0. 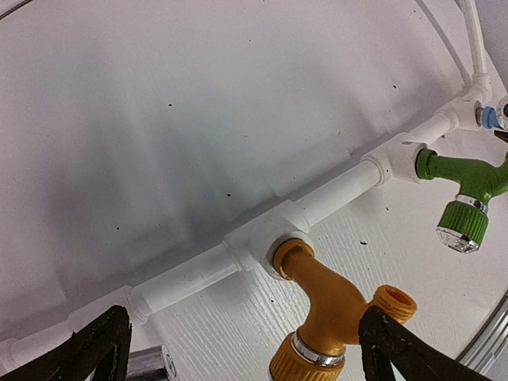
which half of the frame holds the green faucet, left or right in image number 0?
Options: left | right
right
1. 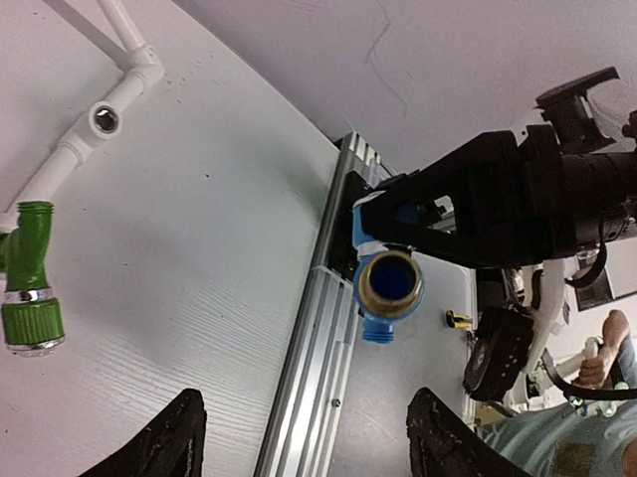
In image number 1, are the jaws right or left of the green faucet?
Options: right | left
right
